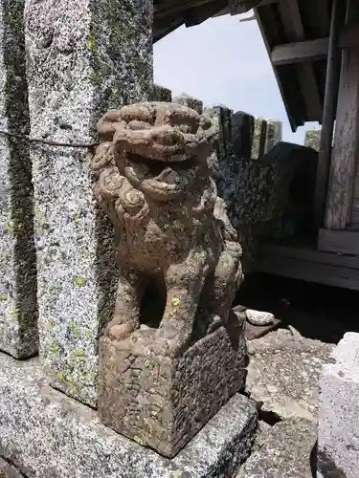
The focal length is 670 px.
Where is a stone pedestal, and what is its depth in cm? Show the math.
Pixel: (168, 385)
Endpoints: (99, 410), (246, 357)
Span in pixels = √((246 - 99)² + (410 - 357)²) = 156 px
Physical span ≈ 25.0 cm
Depth = focal length × physical span / span in pixels = 670 × 25.0 / 156 = 107.4 cm
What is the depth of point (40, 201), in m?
1.156
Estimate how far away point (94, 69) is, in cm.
104.4
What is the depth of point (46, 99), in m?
1.117
